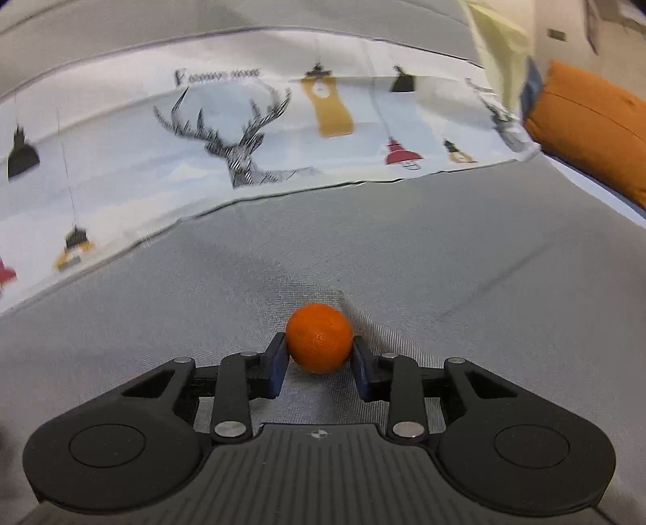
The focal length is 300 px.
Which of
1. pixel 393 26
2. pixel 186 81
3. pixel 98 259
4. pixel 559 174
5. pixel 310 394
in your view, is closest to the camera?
pixel 310 394

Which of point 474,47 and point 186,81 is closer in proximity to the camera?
point 186,81

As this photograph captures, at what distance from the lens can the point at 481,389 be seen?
0.248ft

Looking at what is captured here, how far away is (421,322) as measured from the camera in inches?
7.26

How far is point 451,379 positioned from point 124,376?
0.176 meters

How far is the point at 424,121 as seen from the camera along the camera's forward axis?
1.603 ft

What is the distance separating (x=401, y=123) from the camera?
46.7 cm

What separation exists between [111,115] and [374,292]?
1.217 feet

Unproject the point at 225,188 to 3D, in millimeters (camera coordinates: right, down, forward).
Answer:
(-114, -99, 337)

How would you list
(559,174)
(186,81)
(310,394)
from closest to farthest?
(310,394), (186,81), (559,174)

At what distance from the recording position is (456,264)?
23.9 centimetres

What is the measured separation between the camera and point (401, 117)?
0.466 meters

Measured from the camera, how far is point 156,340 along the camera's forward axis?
173 millimetres

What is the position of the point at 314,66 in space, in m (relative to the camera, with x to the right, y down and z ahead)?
(-0.010, -0.314, 0.385)

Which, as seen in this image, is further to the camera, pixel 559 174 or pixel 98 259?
pixel 559 174

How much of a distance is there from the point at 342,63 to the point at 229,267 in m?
0.386

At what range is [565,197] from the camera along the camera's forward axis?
39.4cm

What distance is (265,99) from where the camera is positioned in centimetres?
36.5

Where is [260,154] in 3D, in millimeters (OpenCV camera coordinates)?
(-80, -155, 373)

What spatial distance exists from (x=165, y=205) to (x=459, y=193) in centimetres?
36.5

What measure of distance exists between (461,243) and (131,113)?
0.409 meters

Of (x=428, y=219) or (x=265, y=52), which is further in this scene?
(x=265, y=52)

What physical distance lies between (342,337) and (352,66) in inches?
18.23
